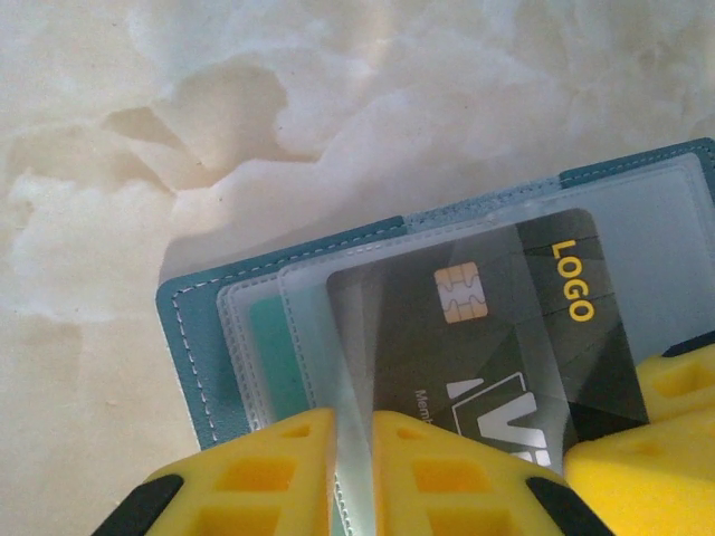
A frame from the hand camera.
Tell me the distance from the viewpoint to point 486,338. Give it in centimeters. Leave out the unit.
9.1
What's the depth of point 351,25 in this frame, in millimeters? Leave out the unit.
115
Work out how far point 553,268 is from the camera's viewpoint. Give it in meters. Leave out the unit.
0.090
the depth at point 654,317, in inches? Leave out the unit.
3.9
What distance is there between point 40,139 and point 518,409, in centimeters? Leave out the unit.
11.2
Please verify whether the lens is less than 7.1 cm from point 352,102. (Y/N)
N.
